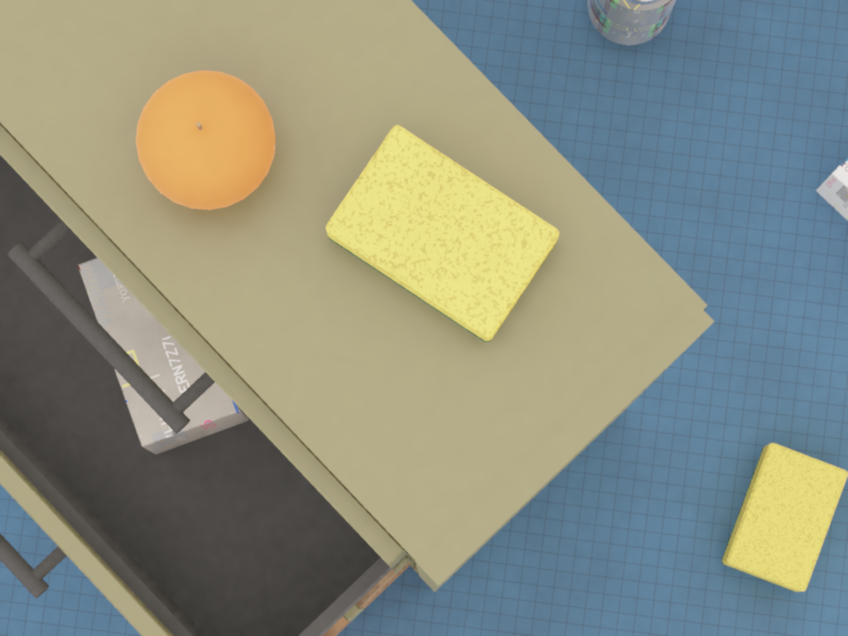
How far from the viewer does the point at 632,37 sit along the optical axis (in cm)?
194.4

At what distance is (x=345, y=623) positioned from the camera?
71.81 inches

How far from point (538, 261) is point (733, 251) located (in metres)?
0.69

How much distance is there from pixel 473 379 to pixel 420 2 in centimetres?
72.4

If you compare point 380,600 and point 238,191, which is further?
point 380,600

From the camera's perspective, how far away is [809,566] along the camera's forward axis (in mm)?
1890

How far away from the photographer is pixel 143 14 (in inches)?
52.66

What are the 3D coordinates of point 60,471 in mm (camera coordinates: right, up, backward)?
(-226, -96, -1551)

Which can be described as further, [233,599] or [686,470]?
[686,470]

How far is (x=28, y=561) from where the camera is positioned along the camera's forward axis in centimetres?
193.0

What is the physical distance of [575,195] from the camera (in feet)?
4.35

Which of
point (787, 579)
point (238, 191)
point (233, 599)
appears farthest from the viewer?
point (787, 579)

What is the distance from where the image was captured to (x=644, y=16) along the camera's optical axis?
6.158 feet

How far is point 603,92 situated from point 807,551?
395 mm

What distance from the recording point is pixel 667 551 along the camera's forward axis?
1.93 meters

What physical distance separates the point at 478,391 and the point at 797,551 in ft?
2.12

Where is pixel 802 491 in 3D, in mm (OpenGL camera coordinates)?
(288, -132, -1896)
